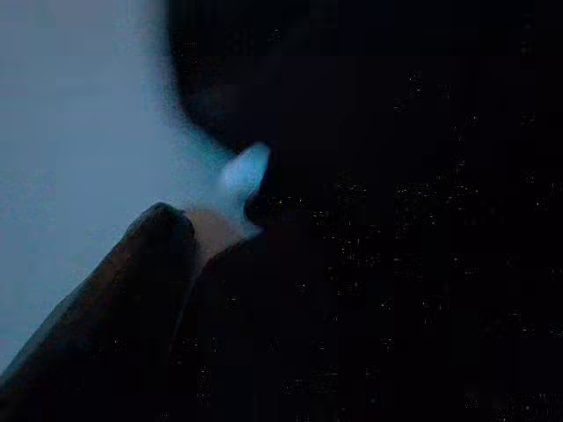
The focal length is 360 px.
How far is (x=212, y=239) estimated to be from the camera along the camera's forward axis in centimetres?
9.2

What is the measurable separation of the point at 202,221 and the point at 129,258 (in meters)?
0.03

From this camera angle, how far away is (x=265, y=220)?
9.9 centimetres

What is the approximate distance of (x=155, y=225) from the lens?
81 mm

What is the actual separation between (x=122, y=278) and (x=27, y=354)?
1.7cm

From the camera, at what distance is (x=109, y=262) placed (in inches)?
2.61

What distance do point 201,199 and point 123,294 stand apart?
1.86 inches

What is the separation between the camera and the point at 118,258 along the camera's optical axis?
67 millimetres

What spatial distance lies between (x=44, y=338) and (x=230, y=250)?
0.04 m

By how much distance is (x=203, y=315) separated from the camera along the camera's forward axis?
0.239 ft

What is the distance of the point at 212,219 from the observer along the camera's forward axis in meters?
0.10

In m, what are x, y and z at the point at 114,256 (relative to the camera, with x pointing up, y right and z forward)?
(-0.009, -0.032, 0.068)

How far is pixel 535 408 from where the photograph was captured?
0.06 metres

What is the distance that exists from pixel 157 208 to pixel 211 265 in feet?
0.08

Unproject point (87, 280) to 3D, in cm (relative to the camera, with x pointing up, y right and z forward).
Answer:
(-1.3, -3.5, 6.4)

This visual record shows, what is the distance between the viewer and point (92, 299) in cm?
6.0

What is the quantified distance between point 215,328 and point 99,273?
0.078ft

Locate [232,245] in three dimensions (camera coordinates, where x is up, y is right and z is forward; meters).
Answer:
(-0.010, -0.012, 0.089)
